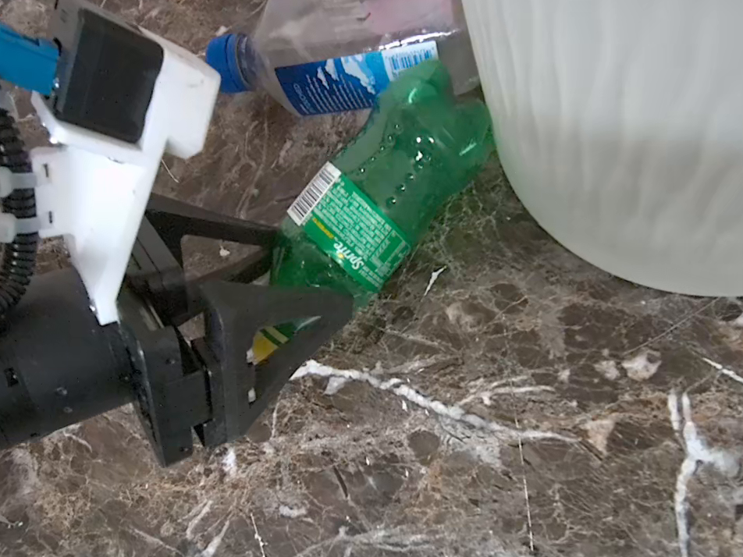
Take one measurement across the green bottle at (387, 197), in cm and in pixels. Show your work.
Real size ≈ 5.5 cm
Edges: (337, 157), (426, 229)
Size in pixels = √((426 − 337)² + (229 − 157)²) = 114 px
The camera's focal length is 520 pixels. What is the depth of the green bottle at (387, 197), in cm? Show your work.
Depth = focal length × real size ÷ size in pixels = 520 × 5.5 ÷ 114 = 25.1 cm
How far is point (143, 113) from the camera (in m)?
0.166
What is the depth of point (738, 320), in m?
0.242
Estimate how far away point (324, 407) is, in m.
0.293
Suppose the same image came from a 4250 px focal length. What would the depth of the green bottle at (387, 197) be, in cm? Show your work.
Depth = focal length × real size ÷ size in pixels = 4250 × 5.5 ÷ 114 = 205.0 cm
